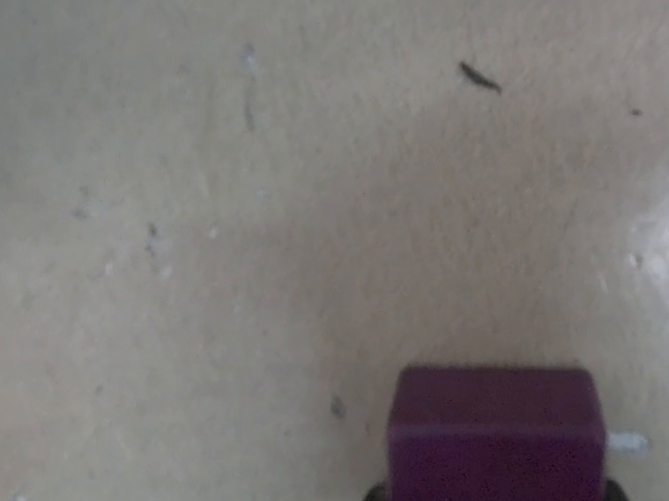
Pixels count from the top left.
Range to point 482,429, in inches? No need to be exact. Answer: 3
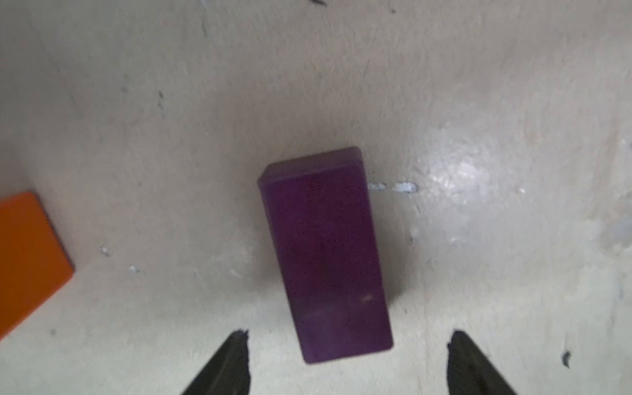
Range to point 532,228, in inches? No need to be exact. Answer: 4
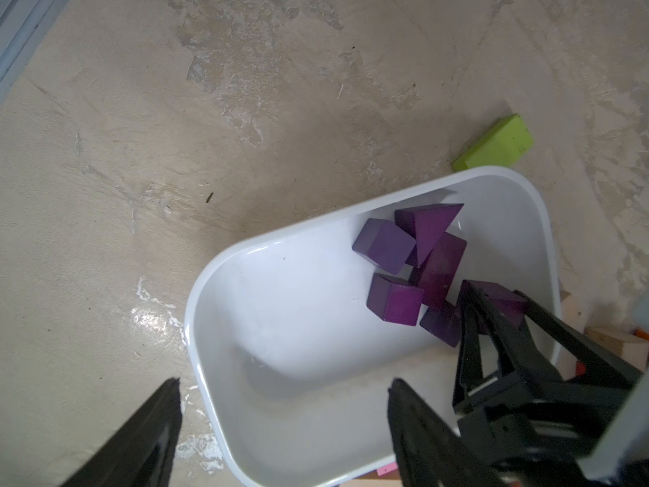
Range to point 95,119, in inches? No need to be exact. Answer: 7
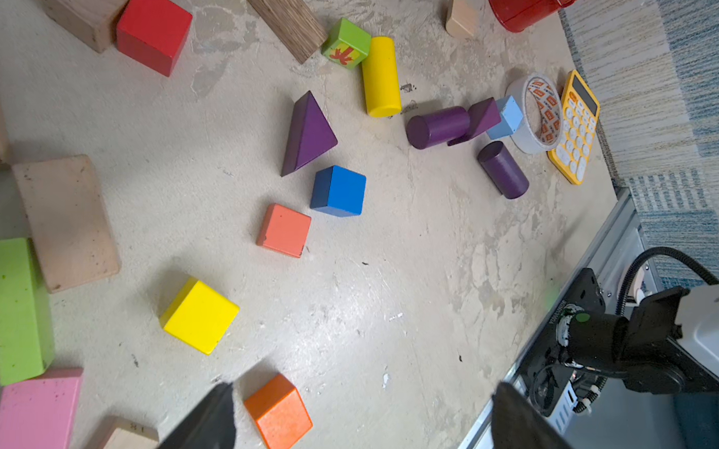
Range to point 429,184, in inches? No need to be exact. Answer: 13
